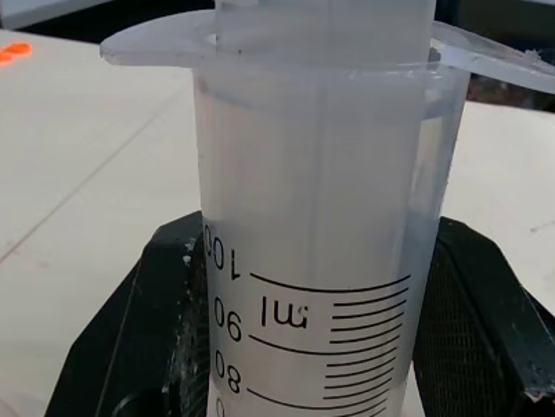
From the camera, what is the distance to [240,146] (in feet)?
0.220

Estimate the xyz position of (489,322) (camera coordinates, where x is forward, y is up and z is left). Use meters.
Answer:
(0.066, -0.013, -0.025)

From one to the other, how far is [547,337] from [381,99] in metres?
0.034

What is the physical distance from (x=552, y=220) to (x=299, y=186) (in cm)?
41.5

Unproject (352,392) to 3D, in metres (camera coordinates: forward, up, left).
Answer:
(0.080, -0.026, -0.010)

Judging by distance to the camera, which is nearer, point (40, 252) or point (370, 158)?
point (370, 158)

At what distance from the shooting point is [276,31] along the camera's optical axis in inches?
2.52

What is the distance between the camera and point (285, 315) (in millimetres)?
73

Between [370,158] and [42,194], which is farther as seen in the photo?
[42,194]

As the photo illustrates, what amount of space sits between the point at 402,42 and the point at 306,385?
0.047 m

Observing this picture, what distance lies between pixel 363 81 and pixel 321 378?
4.1cm

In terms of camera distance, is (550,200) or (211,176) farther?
(550,200)

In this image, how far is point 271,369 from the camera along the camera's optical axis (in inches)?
3.05

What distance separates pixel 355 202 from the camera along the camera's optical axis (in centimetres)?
6.7

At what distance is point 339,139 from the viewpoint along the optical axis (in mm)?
63

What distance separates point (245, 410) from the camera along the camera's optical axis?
0.084 meters

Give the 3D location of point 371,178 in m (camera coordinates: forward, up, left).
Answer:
(0.066, 0.004, -0.011)

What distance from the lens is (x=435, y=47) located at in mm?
70

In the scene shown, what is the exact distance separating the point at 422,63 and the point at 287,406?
51mm

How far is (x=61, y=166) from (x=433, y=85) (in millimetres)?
410

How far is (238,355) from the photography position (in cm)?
8.0
